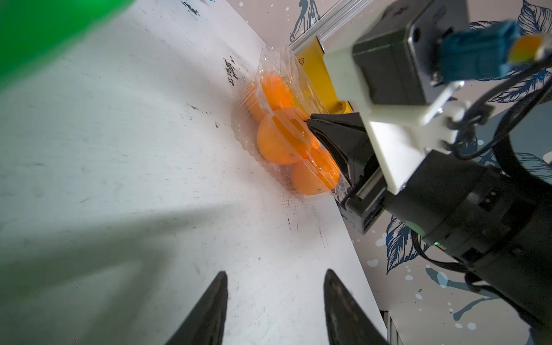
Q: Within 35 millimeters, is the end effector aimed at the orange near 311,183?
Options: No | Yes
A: No
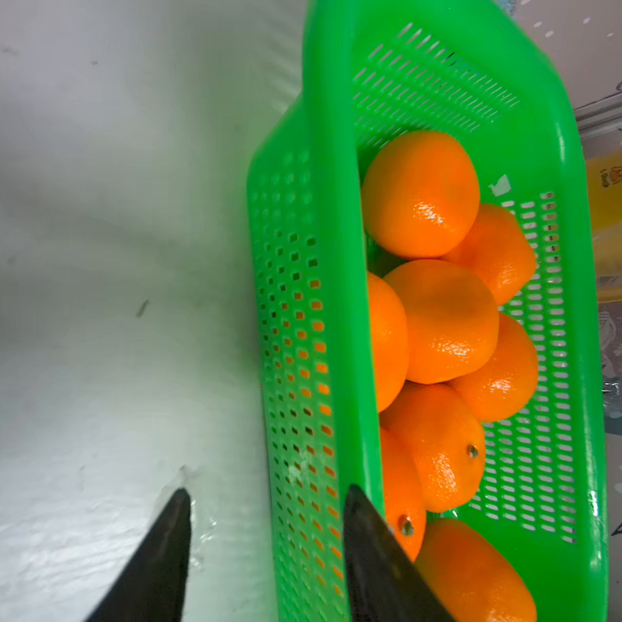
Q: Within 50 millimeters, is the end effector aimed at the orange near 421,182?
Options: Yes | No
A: No
